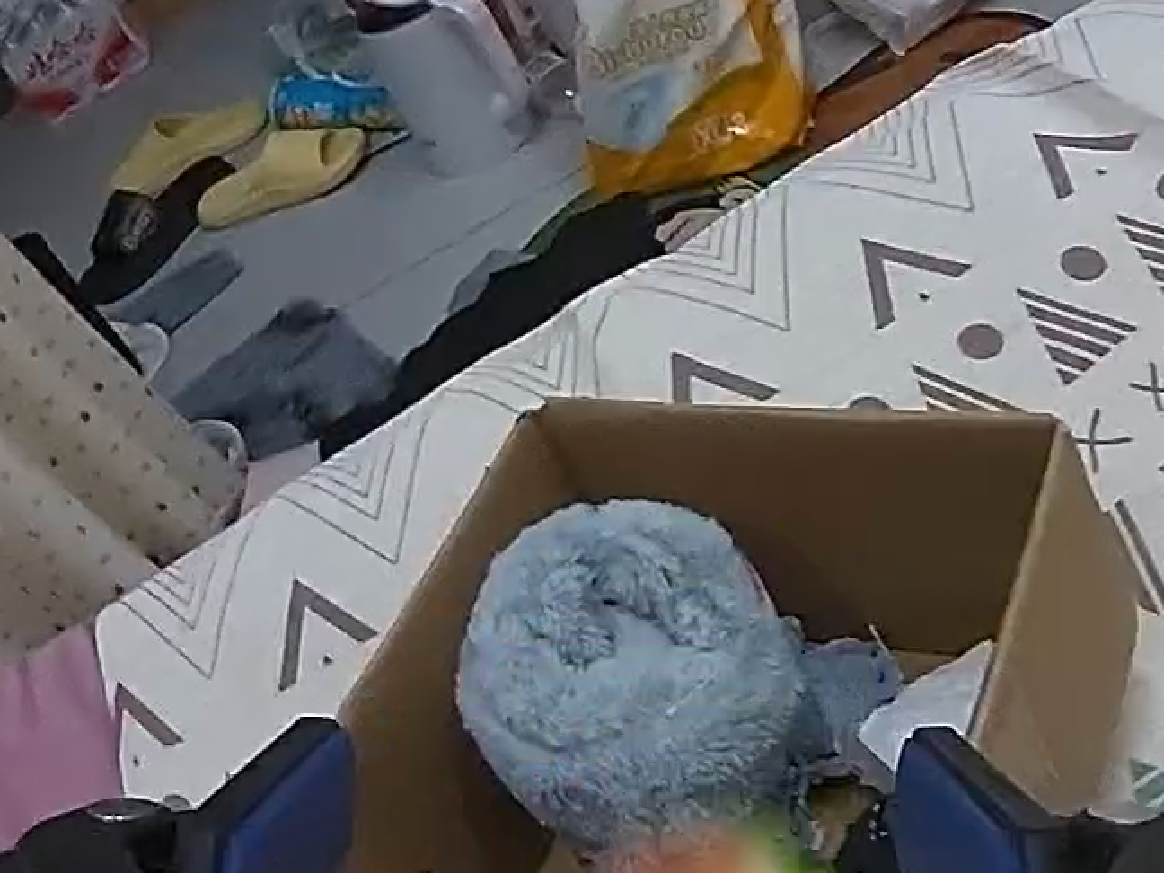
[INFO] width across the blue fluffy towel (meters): 0.08
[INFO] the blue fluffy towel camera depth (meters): 0.29
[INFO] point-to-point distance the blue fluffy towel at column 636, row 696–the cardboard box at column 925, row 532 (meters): 0.09
